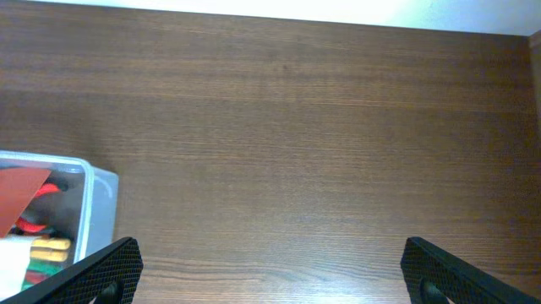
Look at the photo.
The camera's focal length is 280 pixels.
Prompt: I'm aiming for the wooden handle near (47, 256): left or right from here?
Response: left

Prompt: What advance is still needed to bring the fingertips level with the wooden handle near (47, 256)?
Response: around 189 millimeters

